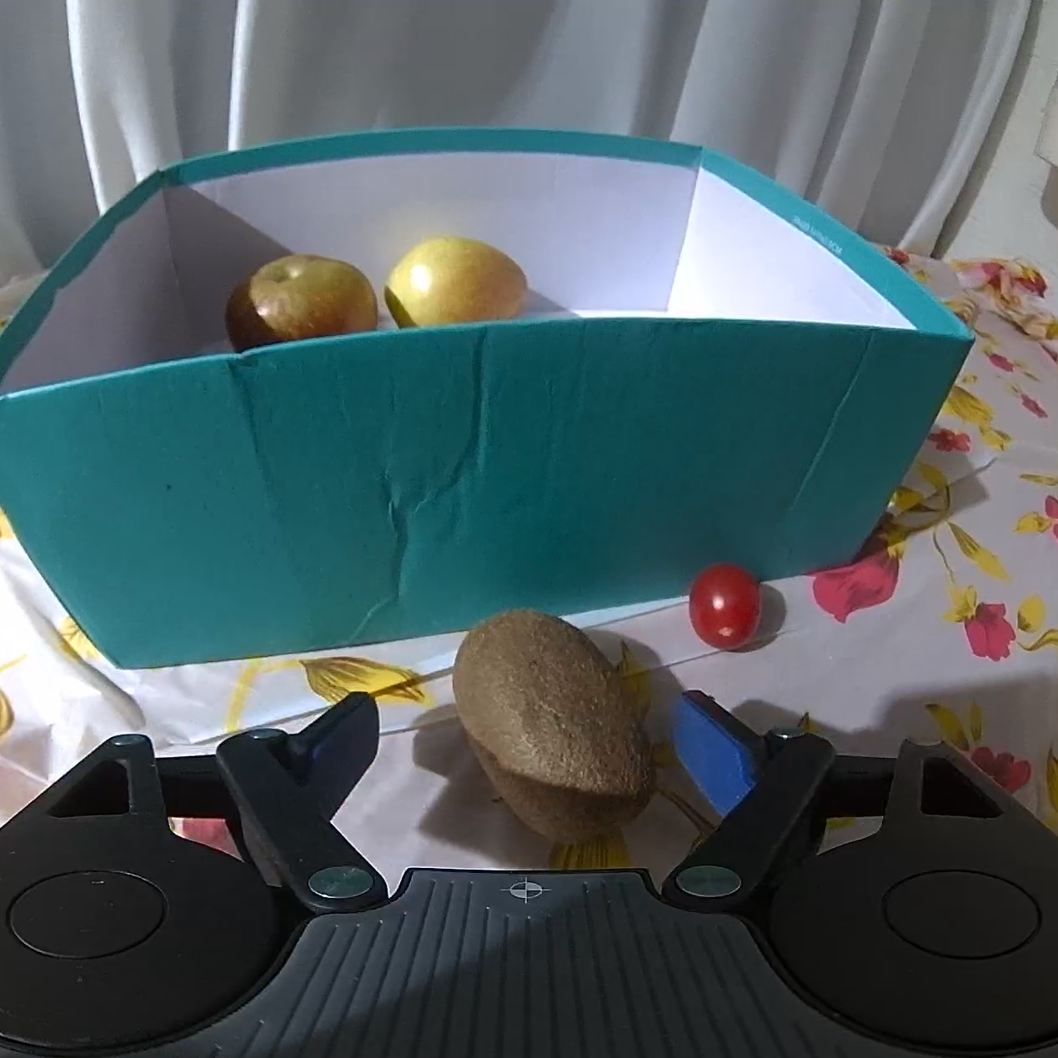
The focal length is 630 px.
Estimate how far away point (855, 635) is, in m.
0.209
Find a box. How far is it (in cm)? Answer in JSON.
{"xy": [719, 378], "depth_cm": 14.0}
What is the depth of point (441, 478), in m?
0.144
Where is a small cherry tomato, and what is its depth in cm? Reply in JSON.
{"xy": [723, 596], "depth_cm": 19.1}
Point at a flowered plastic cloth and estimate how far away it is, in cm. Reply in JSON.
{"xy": [1010, 615], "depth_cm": 22.0}
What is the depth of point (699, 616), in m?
0.195
